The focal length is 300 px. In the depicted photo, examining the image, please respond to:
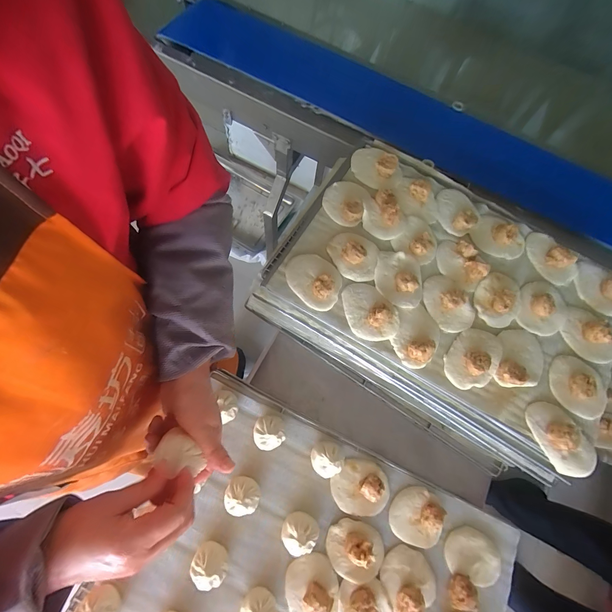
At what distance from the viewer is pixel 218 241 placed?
35.5 cm

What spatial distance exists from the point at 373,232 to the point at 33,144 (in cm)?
49.8

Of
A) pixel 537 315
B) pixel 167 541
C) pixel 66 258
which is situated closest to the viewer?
pixel 66 258

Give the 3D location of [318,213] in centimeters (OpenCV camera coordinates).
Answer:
(2.3, -17.5, 56.7)

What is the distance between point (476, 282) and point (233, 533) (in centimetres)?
59.1

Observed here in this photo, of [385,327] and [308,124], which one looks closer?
[385,327]

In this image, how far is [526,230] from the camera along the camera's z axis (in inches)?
23.03

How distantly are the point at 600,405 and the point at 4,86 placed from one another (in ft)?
2.496

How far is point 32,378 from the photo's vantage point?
192 mm

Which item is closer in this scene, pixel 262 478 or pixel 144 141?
pixel 144 141

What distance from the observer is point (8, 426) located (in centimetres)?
19.3

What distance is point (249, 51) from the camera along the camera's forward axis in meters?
0.988

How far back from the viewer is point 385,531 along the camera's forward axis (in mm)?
501

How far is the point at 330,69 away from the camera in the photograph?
84.3cm

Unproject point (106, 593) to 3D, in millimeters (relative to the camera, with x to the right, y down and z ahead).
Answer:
(-279, 403, 422)

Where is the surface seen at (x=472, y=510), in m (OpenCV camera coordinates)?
(0.282, 0.348, 0.510)

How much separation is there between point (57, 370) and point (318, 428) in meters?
0.421

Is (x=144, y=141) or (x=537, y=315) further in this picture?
(x=537, y=315)

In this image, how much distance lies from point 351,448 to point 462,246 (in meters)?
0.415

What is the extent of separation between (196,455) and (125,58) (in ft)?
1.115

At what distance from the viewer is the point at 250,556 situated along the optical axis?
47.3cm

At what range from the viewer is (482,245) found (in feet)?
1.886

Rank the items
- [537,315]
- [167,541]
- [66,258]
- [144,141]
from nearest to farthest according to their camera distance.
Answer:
[66,258], [144,141], [167,541], [537,315]
